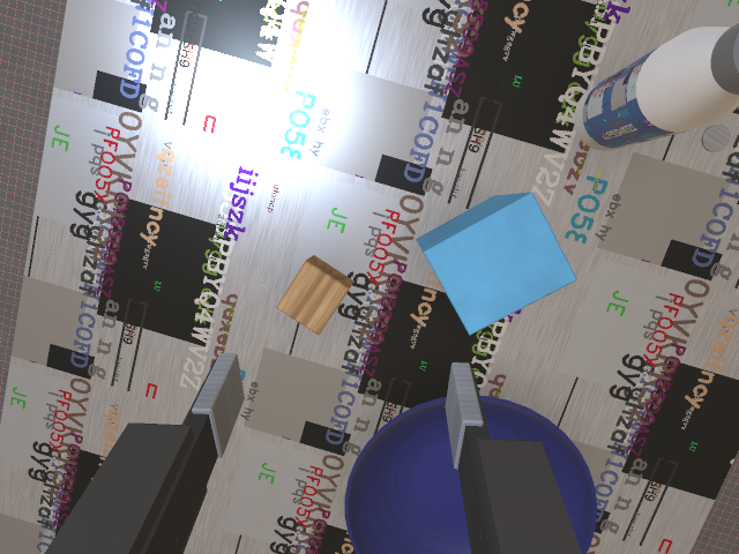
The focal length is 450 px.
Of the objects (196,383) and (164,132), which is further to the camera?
(196,383)

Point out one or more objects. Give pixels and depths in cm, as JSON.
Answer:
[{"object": "bottle", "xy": [664, 91], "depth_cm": 21.6}, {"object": "coin", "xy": [716, 137], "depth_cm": 31.1}, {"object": "bowl", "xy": [424, 483], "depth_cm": 36.4}, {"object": "box", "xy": [497, 259], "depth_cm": 24.0}, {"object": "block", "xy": [314, 294], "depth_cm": 31.2}]

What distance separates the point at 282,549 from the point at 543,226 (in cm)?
34.6

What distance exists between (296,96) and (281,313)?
0.164 m

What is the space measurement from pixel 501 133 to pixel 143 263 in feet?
0.954

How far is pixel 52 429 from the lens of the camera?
38.0 cm

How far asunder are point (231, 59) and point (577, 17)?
245 millimetres

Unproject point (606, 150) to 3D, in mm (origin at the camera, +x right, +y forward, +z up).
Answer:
(169, 318, 90)

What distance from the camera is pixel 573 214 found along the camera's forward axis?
0.327 metres

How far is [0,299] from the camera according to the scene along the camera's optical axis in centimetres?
102.9

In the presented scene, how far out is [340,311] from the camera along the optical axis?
0.349 metres

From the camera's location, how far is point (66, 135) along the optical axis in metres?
0.339

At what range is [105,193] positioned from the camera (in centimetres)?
34.5

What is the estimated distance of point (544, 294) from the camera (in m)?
0.242

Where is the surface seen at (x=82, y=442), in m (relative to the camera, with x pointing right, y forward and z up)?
(-0.245, 0.381, -0.142)

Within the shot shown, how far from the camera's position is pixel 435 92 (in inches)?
12.56

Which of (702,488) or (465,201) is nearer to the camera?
(465,201)
